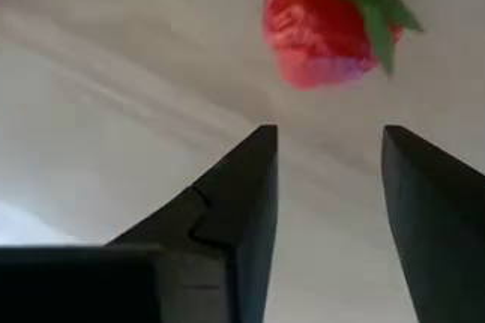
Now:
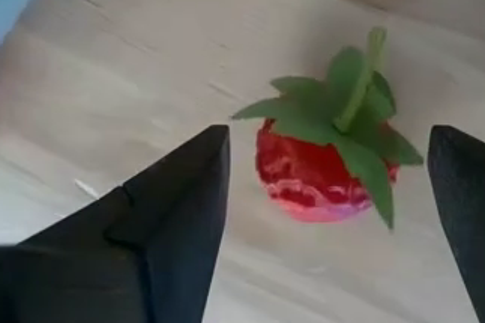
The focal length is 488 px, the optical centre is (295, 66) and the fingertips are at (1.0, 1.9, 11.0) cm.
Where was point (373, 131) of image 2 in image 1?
out of view
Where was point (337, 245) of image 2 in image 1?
[333, 113]
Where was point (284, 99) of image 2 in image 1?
out of view
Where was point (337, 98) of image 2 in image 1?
out of view
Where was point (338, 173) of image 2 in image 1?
[346, 24]
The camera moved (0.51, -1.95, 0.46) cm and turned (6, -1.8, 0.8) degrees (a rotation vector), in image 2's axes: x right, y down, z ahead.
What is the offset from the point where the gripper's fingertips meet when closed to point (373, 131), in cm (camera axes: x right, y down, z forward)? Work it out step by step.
Same point in image 1: out of view, so can't triangulate
Estimated depth ≈ 10.7 cm
Right of the camera = (x - centre x) × depth / focal length = (373 - 295) × 10.7 / 488 = 1.7 cm
Down from the camera = (y - centre y) × depth / focal length = (131 - 66) × 10.7 / 488 = 1.4 cm
Offset = (right, down, depth) - fingertips = (1.7, 1.4, 10.7) - (1.0, 1.9, 11.0) = (0.7, -0.5, -0.3) cm
Between the fingers? yes
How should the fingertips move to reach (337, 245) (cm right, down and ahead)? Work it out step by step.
Same point in image 1: (333, 113)
Lens distortion: small
Without the rotation = (333, 113) rotated by (-6, 1.8, -0.8) degrees = (350, 165)
Disparity in y = 165 - 245 = -80 px
Pixels from centre = 165 - 66 = 99 px
Depth = (focal length × move down - pixels from centre × move ahead) / disparity = (488 × (-1.95) - 99 × 0.46) / (-80) = (-951.6 - 45.54) / (-80) = -997.14 / (-80) = 12.5 cm
Right of the camera = (x - centre x) × depth / focal length = (337 - 295) × 12.5 / 488 = 1.1 cm
Down from the camera = (y - centre y) × depth / focal length = (245 - 66) × 12.5 / 488 = 4.6 cm
Offset = (right, down, depth) - fingertips = (1.1, 4.6, 12.5) - (1.0, 1.9, 11.0) = (0.1, 2.7, 1.5) cm
Between the fingers? no
